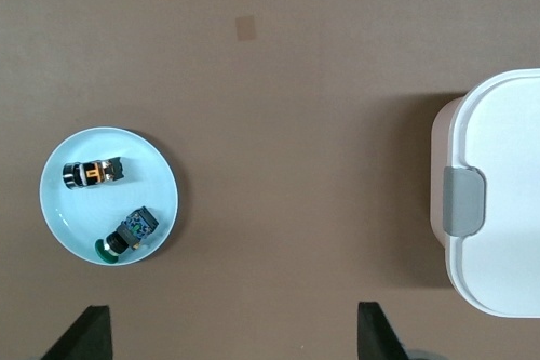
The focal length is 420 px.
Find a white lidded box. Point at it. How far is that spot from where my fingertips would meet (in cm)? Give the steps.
Where the fingertips would meet: at (237, 311), depth ≈ 16.4 cm
White lidded box: at (530, 192), depth ≈ 38.3 cm
Forward = object depth − fingertip depth = 38.3 − 16.4 = 21.9 cm
Right of the fingertips ≈ 25.7 cm
Down from the fingertips ≈ -2.5 cm
Distance = √(forward² + right² + down²) = √(21.9² + 25.7² + (-2.5)²) = 33.9 cm
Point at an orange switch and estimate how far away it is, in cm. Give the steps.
Position in the image: (95, 172)
Edge pixels: (62, 177), (121, 169)
Apparent span = √((121 − 62)² + (177 − 169)²) = 60 px
True span ≈ 7.3 cm
Distance from the camera = focal length × true span / apparent span = 420 × 7.3 / 60 = 51.1 cm
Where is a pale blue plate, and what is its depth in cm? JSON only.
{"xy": [67, 214], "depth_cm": 56.9}
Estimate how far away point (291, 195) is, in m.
0.55
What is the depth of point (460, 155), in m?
0.39
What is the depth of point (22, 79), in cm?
55.2
